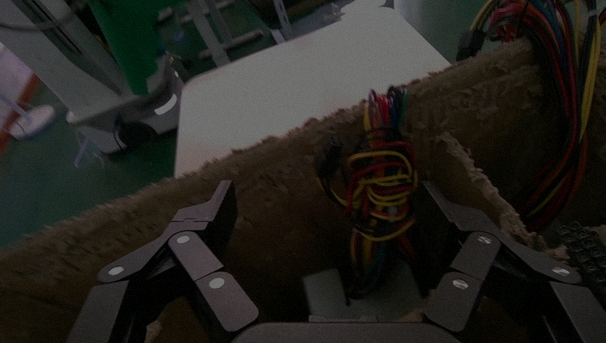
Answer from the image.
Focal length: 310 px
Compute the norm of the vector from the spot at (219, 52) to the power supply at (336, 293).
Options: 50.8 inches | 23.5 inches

50.8 inches

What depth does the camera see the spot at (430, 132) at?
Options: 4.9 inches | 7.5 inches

7.5 inches

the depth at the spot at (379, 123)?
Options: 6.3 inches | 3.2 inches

6.3 inches

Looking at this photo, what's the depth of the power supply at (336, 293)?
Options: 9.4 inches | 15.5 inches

9.4 inches

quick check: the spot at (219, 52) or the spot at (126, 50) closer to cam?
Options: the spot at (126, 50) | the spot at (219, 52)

the spot at (126, 50)

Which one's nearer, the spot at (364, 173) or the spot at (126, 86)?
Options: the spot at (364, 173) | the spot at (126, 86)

the spot at (364, 173)

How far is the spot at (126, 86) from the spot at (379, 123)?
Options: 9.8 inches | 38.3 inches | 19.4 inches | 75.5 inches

75.5 inches

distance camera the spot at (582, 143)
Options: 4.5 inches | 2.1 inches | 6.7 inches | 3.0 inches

6.7 inches

